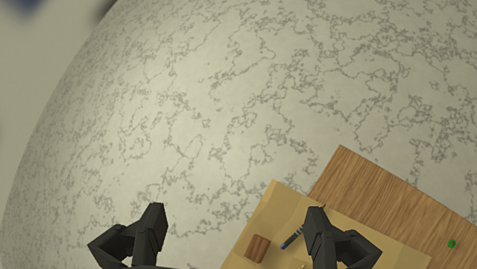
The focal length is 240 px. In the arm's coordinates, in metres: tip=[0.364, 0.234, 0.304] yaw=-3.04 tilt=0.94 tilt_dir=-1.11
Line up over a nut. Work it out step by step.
Nut: pixel (454, 243)
Spot straight below the gripper: (305, 225)
Gap right in the image ≈ 0.246 m
Gap up in the image ≈ -0.064 m
Image right, in the arm's axes = (cos(yaw), sin(yaw)) = (cos(-3.04), sin(-3.04)) = (-0.995, -0.101)
Image up, in the arm's axes = (-sin(yaw), cos(yaw)) = (0.101, -0.995)
Move = gap right * image right + gap up * image up = 0.246 * (-0.995, -0.101) + (-0.064) * (0.101, -0.995) = (-0.251, 0.039) m
Goal = tip + move = (0.364, 0.234) + (-0.251, 0.039) = (0.113, 0.273) m
Length of the move = sqrt((-0.251)^2 + 0.039^2) = 0.254 m
Lined up before moving (within 0.02 m)? 0.254 >= 0.02, so no
